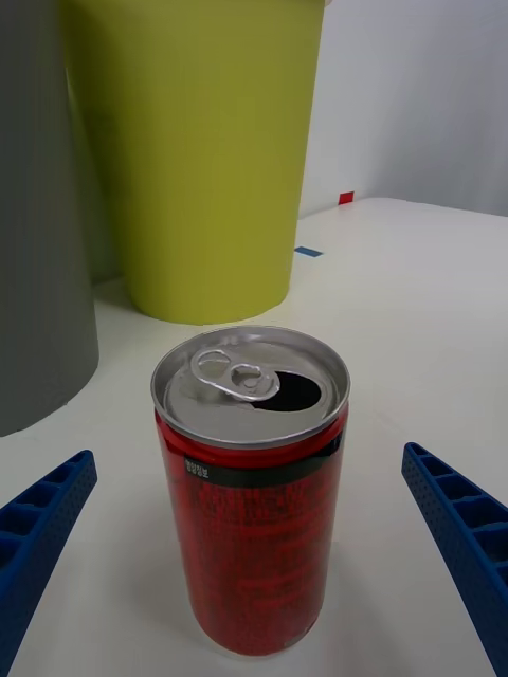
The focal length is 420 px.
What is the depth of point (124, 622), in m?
0.15
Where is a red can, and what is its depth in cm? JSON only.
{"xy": [253, 445], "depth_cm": 9.0}
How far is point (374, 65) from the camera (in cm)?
60.7
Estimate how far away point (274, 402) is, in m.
0.10
